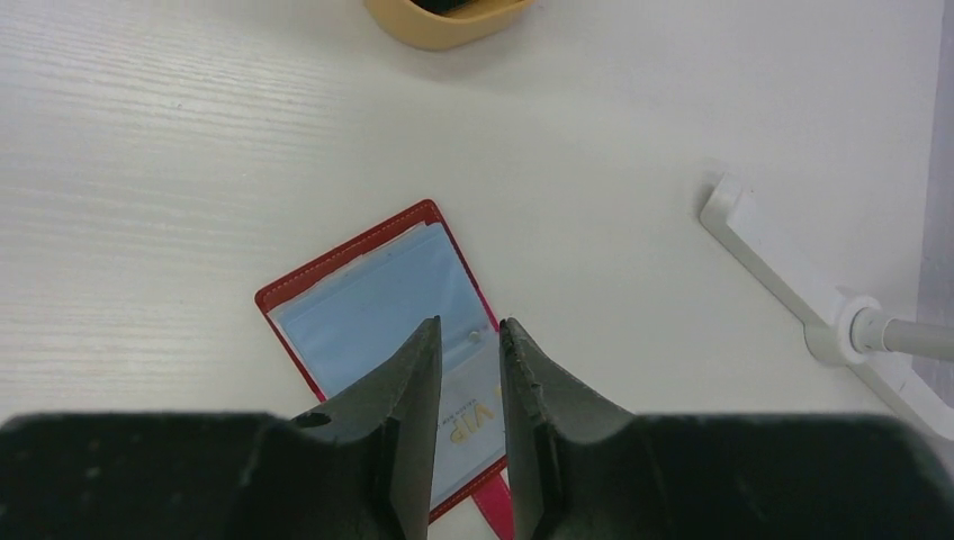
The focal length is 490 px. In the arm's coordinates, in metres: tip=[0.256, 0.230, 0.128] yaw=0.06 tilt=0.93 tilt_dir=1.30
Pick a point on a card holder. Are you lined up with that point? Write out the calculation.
Card holder: at (345, 306)
Spot straight below the gripper: (385, 299)
Gap right in the picture ≈ -0.020 m
Gap up in the picture ≈ -0.003 m
Picture right, in the arm's axes = (cos(yaw), sin(yaw)) = (cos(0.06), sin(0.06)) = (0.998, 0.060)
Picture up, in the arm's axes = (-sin(yaw), cos(yaw)) = (-0.060, 0.998)
Move = gap right × picture right + gap up × picture up = -0.020 × (0.998, 0.060) + (-0.003) × (-0.060, 0.998) = (-0.020, -0.004) m
Target = tip + move = (0.256, 0.230) + (-0.020, -0.004) = (0.236, 0.226) m
Distance to move = √((-0.020)² + (-0.004)²) = 0.02040 m
Lined up (within 0.02 m)? 0.02040 ≥ 0.02, so no
